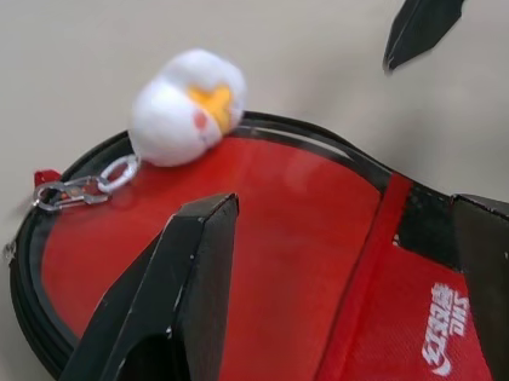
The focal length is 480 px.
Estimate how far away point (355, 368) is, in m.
0.173
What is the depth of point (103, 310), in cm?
6.5
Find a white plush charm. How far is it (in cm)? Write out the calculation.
Position in the image: (192, 105)
Endpoints: (139, 157), (231, 64)
Apparent span = √((231 − 139)² + (157 − 64)²) = 131 px
Real span ≈ 6.9 cm
Depth = focal length × real span / apparent span = 480 × 6.9 / 131 = 25.3 cm
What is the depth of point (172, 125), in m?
0.229
